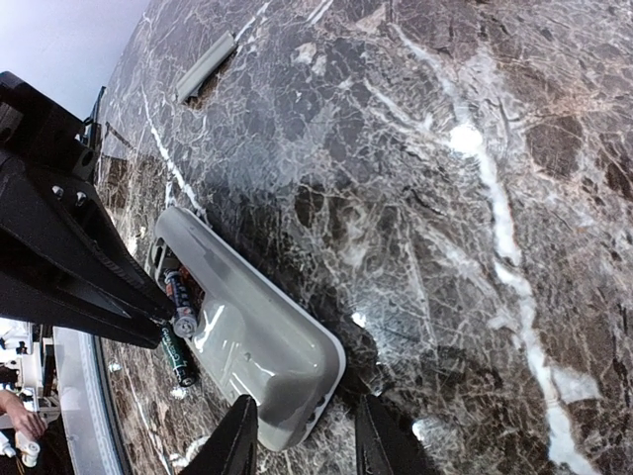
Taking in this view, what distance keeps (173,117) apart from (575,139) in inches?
9.64

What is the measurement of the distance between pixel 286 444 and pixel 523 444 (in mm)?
73

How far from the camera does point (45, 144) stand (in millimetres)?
113

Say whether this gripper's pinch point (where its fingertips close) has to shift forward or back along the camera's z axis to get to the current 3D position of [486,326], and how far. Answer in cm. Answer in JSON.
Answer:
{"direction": "back", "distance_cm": 1.7}

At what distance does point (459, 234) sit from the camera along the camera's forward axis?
8.5 centimetres

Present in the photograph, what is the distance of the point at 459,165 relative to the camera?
8.7 centimetres

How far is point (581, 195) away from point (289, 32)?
146 mm

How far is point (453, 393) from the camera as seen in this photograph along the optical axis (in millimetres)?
79

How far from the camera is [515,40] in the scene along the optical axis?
7.5cm

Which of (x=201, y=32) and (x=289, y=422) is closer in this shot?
(x=289, y=422)

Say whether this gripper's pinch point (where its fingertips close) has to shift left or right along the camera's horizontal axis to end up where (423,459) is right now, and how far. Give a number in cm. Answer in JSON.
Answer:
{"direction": "right", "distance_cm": 3.4}

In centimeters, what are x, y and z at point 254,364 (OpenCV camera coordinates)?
(-1.7, 4.0, 10.1)

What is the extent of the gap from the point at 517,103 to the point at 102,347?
38.9 cm

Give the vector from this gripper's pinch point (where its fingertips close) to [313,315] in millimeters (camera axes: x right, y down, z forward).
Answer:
(2, -25, 22)

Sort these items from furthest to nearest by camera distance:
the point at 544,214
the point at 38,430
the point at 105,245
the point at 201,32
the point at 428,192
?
the point at 38,430
the point at 201,32
the point at 105,245
the point at 428,192
the point at 544,214

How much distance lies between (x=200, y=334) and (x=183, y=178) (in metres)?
0.111

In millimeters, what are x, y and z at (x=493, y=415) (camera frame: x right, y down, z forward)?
(48, 46, 71)

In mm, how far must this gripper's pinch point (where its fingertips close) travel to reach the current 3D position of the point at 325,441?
24

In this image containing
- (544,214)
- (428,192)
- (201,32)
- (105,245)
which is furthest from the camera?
(201,32)

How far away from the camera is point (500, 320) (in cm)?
7.4

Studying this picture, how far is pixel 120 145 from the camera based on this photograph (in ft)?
1.102

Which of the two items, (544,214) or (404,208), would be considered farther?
(404,208)

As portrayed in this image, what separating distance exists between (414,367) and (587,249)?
0.185ft

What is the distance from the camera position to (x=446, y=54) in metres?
0.091

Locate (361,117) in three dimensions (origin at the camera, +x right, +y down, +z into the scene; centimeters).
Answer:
(1.9, -4.2, 11.2)

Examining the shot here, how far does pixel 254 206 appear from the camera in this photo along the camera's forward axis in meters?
0.146

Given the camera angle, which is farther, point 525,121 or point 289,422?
point 289,422
